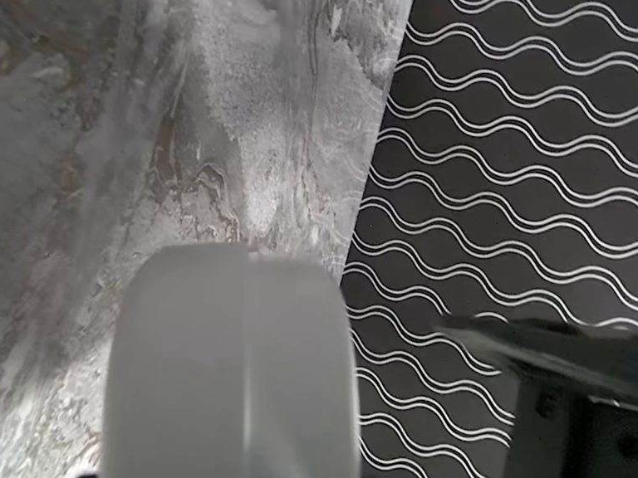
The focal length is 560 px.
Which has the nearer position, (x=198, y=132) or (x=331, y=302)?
(x=331, y=302)

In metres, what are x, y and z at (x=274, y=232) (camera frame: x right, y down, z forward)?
(-0.030, -0.005, 0.337)

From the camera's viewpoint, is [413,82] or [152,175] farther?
[413,82]

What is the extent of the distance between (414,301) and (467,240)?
95 mm

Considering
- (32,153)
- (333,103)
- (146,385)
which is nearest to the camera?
(146,385)

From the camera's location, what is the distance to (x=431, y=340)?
0.727m

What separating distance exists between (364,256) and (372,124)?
0.200m

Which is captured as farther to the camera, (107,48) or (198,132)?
(198,132)

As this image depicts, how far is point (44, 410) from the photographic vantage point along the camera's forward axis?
0.158 metres

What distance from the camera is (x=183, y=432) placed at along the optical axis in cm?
7.6

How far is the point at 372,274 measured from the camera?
730 mm

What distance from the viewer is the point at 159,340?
0.080 m

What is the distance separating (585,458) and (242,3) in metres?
0.197

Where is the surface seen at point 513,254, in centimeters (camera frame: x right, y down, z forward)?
(21.5, 1.3, 68.7)

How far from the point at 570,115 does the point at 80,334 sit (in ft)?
2.024

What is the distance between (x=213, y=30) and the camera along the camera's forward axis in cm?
18.6

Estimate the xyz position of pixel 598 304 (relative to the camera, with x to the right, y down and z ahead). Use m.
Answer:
(0.295, 0.063, 0.673)

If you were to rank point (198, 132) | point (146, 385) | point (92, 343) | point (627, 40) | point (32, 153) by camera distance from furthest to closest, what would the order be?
point (627, 40)
point (198, 132)
point (92, 343)
point (32, 153)
point (146, 385)

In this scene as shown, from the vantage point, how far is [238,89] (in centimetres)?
22.3

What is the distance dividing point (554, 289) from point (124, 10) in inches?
24.96

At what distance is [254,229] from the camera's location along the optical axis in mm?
301

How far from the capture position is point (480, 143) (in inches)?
26.77

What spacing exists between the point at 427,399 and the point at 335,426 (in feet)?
2.272
